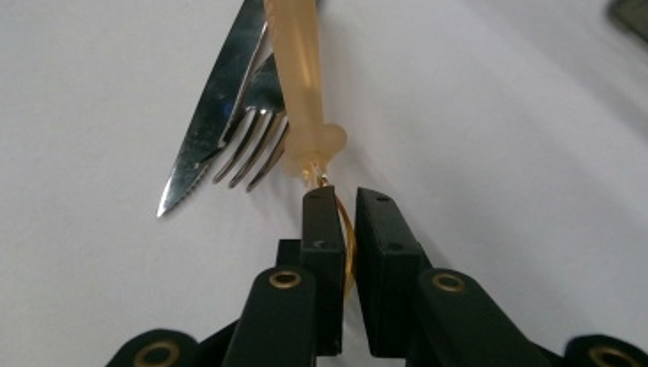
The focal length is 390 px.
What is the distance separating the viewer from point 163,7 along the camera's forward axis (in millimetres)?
167

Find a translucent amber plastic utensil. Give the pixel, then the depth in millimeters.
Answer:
[300,75], 106 millimeters

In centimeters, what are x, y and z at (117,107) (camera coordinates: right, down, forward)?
(-8.1, -3.0, 14.7)

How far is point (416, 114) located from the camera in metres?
0.142

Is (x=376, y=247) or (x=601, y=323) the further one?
(x=601, y=323)

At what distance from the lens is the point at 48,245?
12.6 cm

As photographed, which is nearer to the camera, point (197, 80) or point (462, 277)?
point (462, 277)

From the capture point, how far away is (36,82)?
0.153 metres

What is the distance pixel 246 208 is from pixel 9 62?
127 mm

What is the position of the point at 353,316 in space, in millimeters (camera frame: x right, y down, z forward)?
(7, 33, 95)

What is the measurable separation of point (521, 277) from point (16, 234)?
16.7 centimetres

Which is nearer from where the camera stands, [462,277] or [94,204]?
[462,277]

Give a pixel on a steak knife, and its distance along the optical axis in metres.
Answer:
[213,110], 0.142 metres

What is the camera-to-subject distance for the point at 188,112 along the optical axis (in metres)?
0.145

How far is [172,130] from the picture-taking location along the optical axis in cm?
14.2

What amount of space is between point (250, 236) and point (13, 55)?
136mm

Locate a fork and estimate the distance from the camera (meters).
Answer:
(250, 151), 0.137 meters

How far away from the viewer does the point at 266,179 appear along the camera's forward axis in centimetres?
13.3

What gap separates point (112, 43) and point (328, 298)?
0.490 feet

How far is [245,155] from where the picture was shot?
137 mm
